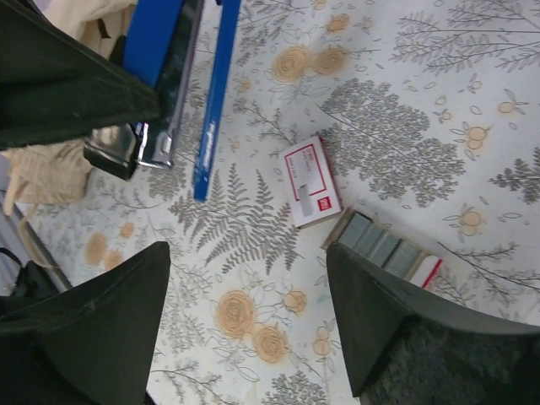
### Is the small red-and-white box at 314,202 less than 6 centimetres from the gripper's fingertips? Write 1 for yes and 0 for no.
0

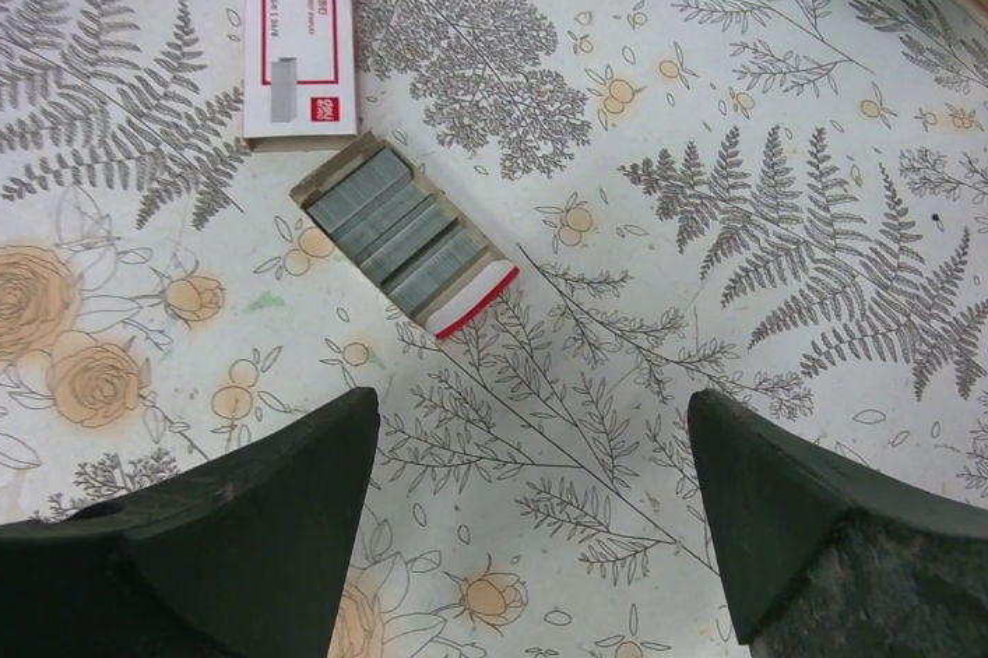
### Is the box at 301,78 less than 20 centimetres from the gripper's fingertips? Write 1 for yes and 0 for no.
1

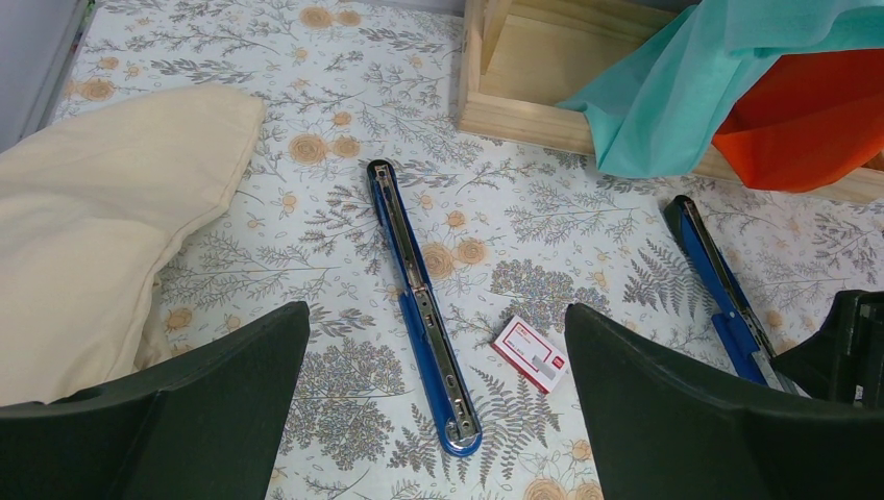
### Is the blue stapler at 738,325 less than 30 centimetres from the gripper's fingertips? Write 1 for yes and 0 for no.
0

